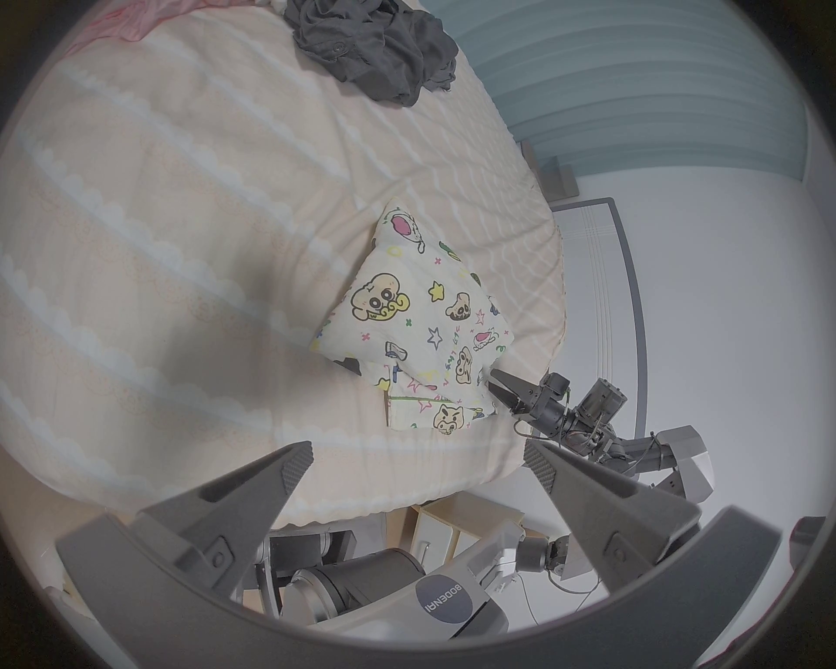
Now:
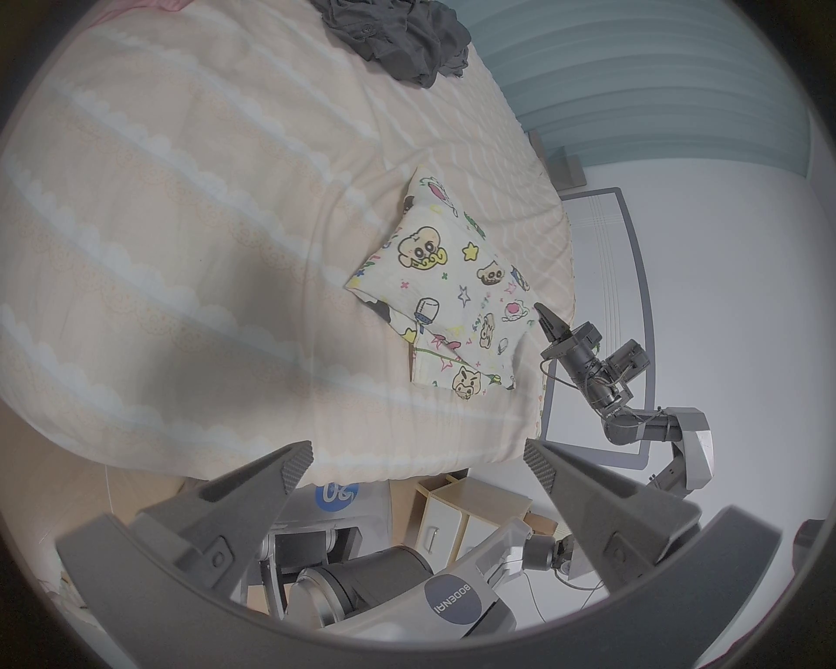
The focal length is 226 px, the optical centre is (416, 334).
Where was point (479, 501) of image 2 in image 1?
[470, 515]
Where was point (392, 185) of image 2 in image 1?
[363, 227]
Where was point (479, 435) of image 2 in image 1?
[463, 464]
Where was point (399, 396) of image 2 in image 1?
[374, 444]
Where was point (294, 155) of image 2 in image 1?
[253, 209]
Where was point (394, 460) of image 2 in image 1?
[372, 500]
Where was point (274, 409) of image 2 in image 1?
hidden
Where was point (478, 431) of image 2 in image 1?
[461, 461]
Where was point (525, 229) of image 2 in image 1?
[514, 248]
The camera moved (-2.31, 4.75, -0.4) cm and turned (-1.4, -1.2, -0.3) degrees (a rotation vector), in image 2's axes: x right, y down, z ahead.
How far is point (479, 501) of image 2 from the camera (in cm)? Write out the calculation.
Match in image 1: (470, 515)
Lens distortion: too large to triangulate
Depth by eye ≈ 79.6 cm
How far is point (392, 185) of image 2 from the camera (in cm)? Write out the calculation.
Match in image 1: (363, 227)
Lens distortion: too large to triangulate
Depth by eye ≈ 22.3 cm
